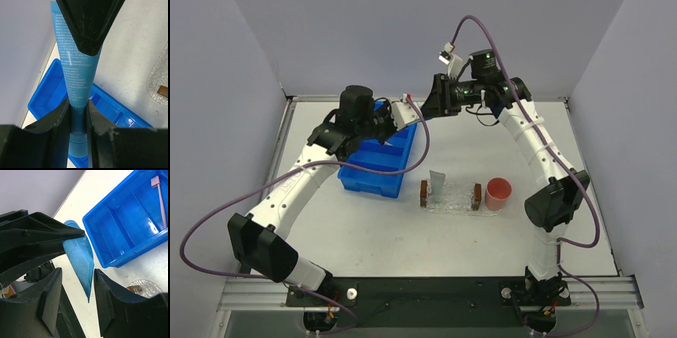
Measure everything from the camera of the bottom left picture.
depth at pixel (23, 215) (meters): 0.195
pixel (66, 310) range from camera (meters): 0.587
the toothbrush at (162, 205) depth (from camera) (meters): 0.386
